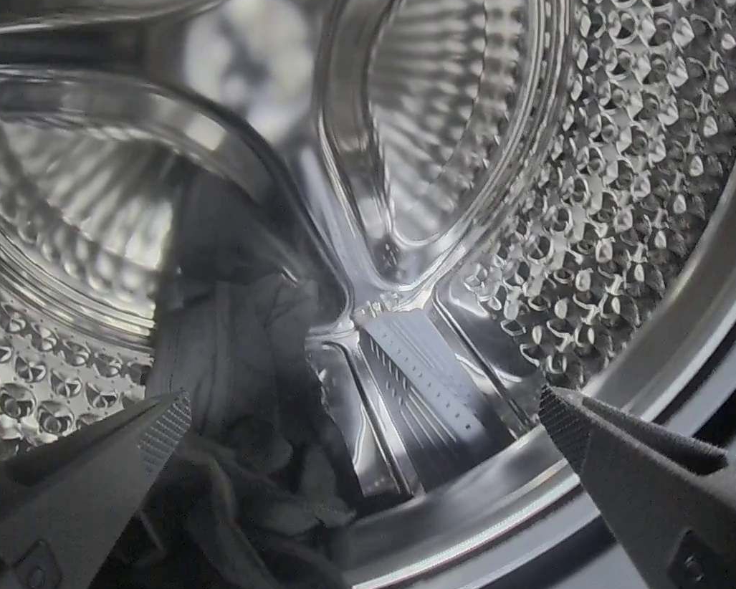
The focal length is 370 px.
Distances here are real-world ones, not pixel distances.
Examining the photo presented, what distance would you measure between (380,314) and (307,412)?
4.44 inches

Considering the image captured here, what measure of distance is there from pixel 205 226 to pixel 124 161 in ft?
0.24

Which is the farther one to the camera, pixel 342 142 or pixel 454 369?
pixel 454 369

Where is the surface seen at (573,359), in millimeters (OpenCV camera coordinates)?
(145, 51, 250)

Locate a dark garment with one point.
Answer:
(244, 518)

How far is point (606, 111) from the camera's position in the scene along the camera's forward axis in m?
0.23

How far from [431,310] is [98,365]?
0.947 ft

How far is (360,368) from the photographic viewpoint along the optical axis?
335 millimetres

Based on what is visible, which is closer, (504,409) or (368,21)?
(368,21)

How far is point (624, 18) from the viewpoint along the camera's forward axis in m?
0.18

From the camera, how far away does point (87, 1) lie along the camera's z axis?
5.17 inches

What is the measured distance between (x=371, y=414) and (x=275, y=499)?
153 mm

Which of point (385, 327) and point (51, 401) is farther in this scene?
point (385, 327)

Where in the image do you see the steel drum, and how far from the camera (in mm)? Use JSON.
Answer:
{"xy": [244, 15], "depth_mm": 164}

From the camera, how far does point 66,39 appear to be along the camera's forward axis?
14.1 centimetres

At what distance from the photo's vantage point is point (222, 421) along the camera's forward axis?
0.22m

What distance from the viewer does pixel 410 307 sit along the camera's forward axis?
1.184 feet

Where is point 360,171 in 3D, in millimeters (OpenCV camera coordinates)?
(-5, -89, 260)

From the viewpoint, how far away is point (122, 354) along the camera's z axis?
10.92 inches
